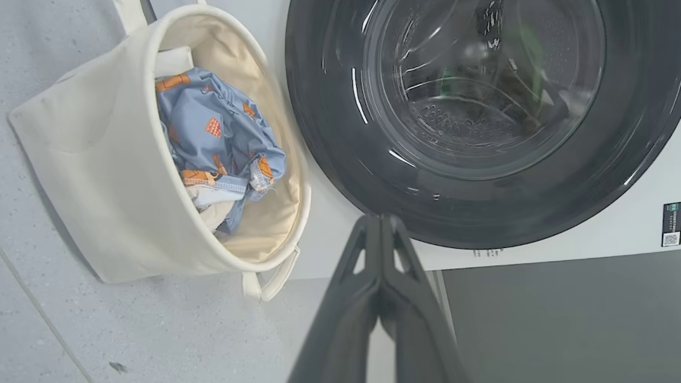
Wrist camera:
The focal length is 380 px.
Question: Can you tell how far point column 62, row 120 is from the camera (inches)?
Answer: 15.4in.

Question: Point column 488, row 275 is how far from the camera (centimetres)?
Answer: 161.6cm.

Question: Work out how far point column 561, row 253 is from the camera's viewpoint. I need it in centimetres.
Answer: 48.1cm.

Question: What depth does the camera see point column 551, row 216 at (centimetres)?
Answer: 45.5cm.

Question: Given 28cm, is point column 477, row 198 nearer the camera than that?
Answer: No.

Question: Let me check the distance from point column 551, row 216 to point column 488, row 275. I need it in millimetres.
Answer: 1272mm.

